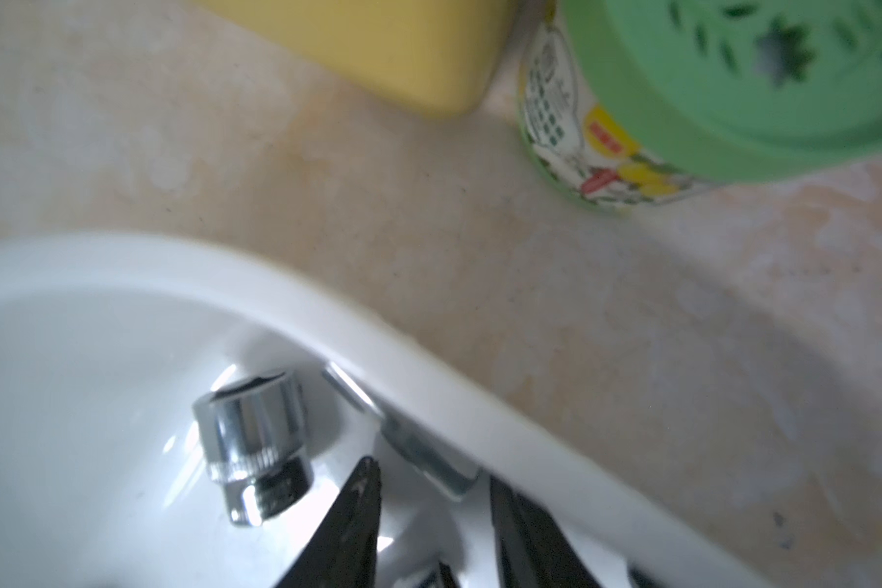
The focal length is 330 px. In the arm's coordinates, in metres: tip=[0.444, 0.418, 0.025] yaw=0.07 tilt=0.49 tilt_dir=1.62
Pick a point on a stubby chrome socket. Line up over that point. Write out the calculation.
Stubby chrome socket: pixel (252, 438)
Going straight down, the gripper lands at: (426, 475)
Error right in the picture ≈ -0.045 m
Error up in the picture ≈ 0.014 m
Picture right, in the arm's axes = (cos(yaw), sin(yaw)) = (cos(0.07), sin(0.07)) = (0.998, 0.070)
Picture up, in the arm's axes = (-sin(yaw), cos(yaw)) = (-0.070, 0.998)
Move = error right × picture right + error up × picture up = -0.045 × (0.998, 0.070) + 0.014 × (-0.070, 0.998) = (-0.046, 0.011) m
Goal = tip + move = (0.444, 0.418) + (-0.046, 0.011) = (0.398, 0.429) m
Length of the move = √((-0.046)² + 0.011²) = 0.047 m
Lined up to begin with (within 0.02 m)? 0.047 ≥ 0.02, so no
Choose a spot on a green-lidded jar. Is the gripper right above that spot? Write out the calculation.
Green-lidded jar: pixel (705, 77)
Going straight down, the gripper lands at: (426, 475)
Error right in the picture ≈ 0.042 m
Error up in the picture ≈ 0.079 m
Picture right, in the arm's axes = (cos(yaw), sin(yaw)) = (cos(0.07), sin(0.07)) = (0.998, 0.070)
Picture up, in the arm's axes = (-sin(yaw), cos(yaw)) = (-0.070, 0.998)
Move = error right × picture right + error up × picture up = 0.042 × (0.998, 0.070) + 0.079 × (-0.070, 0.998) = (0.036, 0.082) m
Goal = tip + move = (0.444, 0.418) + (0.036, 0.082) = (0.480, 0.500) m
Length of the move = √(0.036² + 0.082²) = 0.090 m
Lined up (within 0.02 m)? 0.090 ≥ 0.02, so no
